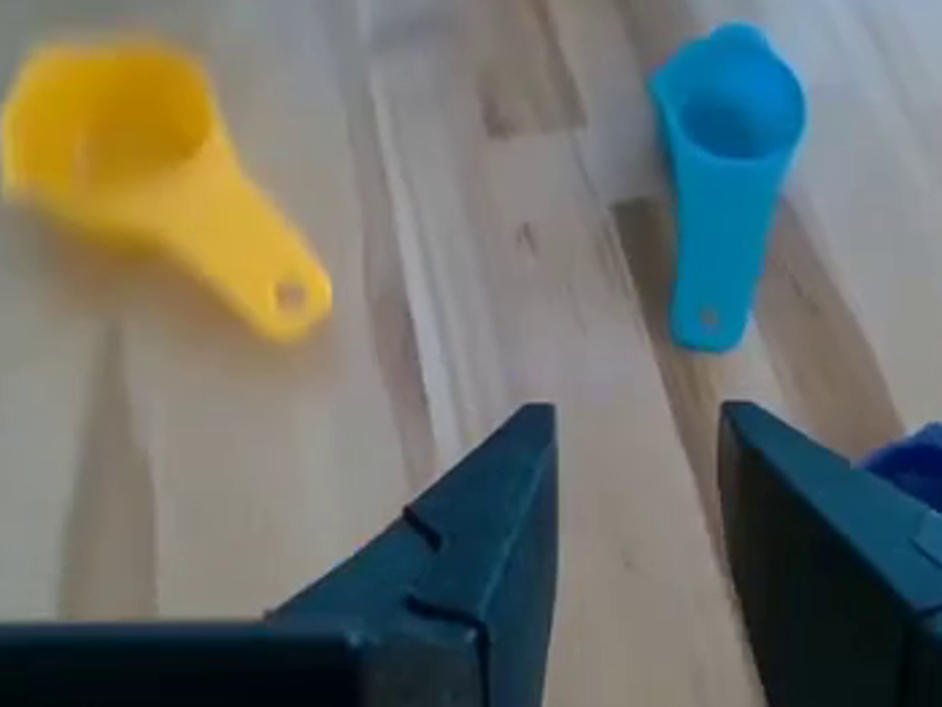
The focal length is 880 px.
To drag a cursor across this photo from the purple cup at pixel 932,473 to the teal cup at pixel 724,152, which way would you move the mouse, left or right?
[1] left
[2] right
[1]
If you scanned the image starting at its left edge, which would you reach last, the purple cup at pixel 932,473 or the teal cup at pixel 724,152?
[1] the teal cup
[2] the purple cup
[2]
